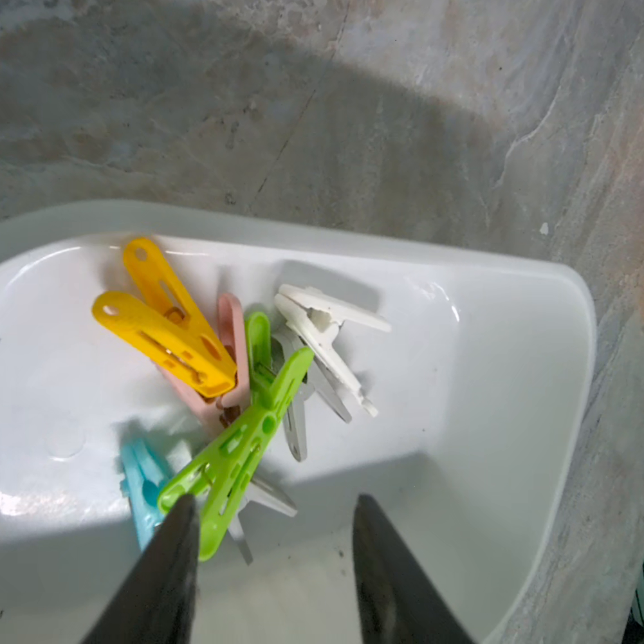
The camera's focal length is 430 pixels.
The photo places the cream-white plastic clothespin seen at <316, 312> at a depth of 18 cm.
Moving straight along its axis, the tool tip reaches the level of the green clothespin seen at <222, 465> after 5 cm.
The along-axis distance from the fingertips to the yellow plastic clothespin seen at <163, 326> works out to 5 cm.
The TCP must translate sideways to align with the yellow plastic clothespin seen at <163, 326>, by 4 cm to the left.
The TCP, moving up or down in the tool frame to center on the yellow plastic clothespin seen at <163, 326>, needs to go 1 cm up.
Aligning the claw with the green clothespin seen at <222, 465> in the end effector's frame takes 2 cm to the left and 4 cm down.
